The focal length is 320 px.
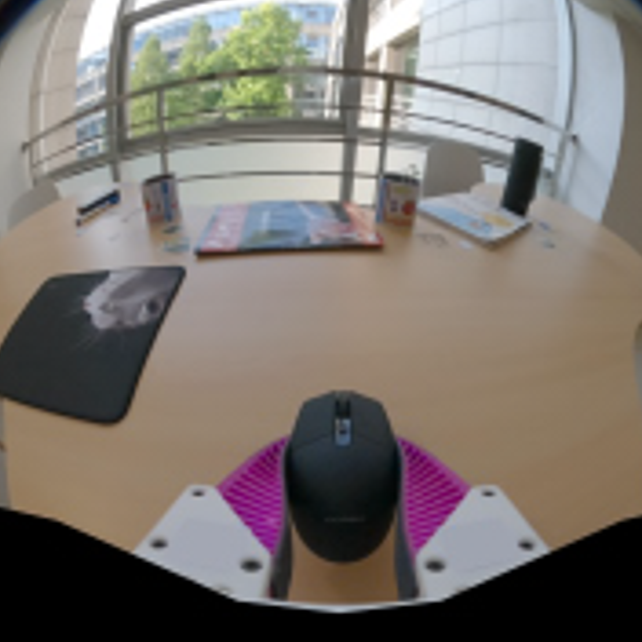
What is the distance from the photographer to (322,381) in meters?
0.275

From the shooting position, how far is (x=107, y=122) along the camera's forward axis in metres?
1.347

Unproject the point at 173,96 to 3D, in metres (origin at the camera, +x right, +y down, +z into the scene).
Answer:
(-0.877, -1.288, 1.334)

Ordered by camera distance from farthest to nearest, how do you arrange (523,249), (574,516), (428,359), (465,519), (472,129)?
(472,129)
(523,249)
(428,359)
(574,516)
(465,519)

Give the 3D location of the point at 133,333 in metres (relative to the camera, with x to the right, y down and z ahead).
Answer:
(-0.206, 0.013, 0.306)

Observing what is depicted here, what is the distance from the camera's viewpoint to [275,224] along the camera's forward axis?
20.03 inches

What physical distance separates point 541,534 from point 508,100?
318.6 cm

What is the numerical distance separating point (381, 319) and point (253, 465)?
248mm

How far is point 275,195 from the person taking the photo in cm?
184.1

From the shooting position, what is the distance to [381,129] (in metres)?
1.545

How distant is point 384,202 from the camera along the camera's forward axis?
507 mm

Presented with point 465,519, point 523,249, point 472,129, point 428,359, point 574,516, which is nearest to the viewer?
point 465,519

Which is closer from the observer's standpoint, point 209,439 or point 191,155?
point 209,439

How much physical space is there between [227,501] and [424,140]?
199.8 cm

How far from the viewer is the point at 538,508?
6.72 inches

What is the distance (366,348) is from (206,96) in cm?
182.9

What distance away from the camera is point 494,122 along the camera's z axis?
1.569m

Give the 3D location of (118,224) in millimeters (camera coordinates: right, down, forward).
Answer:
(-432, -204, 552)

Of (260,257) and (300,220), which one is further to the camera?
(300,220)

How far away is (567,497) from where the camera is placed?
171mm

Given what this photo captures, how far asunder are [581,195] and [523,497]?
90.22 inches

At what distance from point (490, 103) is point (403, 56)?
65.9 cm

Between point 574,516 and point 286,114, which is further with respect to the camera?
point 286,114
